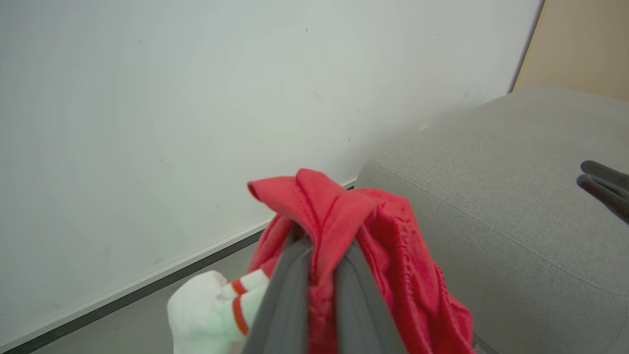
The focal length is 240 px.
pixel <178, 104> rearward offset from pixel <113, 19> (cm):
12
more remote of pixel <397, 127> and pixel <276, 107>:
pixel <397, 127>
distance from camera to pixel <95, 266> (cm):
57
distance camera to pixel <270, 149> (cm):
68
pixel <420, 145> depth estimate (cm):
62
